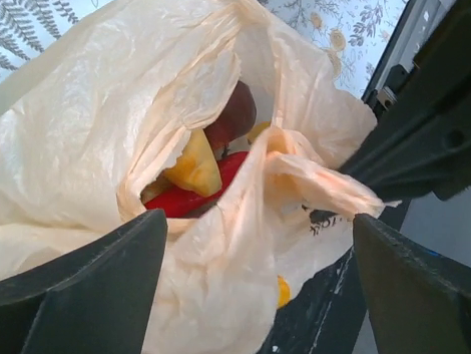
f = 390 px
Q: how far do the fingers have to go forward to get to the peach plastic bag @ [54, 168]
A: 2.5 centimeters.
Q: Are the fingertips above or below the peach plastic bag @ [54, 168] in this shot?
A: Below.
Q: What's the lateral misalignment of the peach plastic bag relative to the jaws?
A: Left by 8.7 centimeters.
